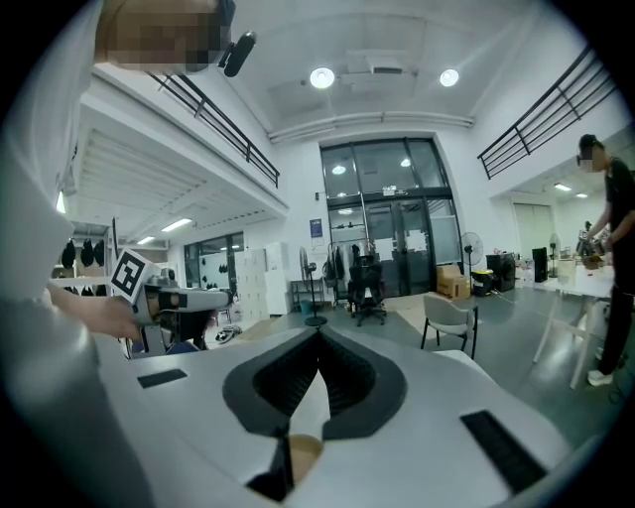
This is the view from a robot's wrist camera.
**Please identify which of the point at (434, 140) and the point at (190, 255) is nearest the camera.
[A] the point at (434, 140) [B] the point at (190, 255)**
[A] the point at (434, 140)

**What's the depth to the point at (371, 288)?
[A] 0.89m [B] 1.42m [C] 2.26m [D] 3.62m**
[C] 2.26m

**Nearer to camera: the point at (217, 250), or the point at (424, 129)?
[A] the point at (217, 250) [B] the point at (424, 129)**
[B] the point at (424, 129)

